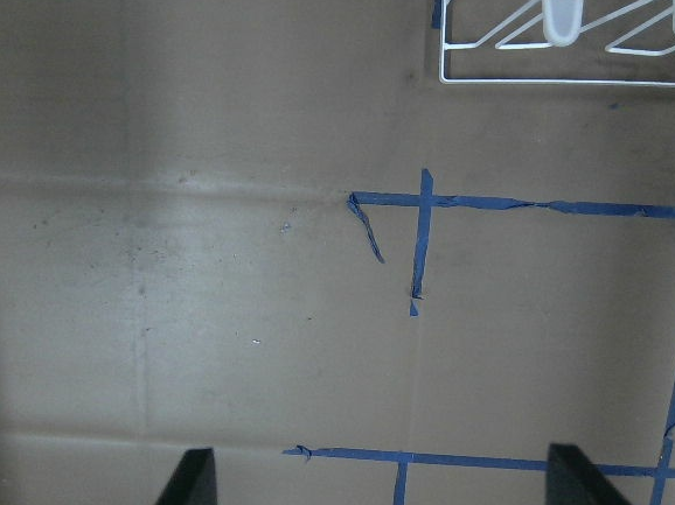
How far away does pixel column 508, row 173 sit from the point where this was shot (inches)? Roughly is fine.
The depth is 18 in.
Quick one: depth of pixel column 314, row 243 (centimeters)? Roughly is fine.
About 47 cm from the camera.
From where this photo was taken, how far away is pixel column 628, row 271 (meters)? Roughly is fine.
Maybe 0.46 m.
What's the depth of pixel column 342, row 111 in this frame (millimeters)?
Estimated at 445 mm.
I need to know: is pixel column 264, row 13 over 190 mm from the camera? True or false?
True
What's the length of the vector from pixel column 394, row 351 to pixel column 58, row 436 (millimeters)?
The distance is about 331 mm.
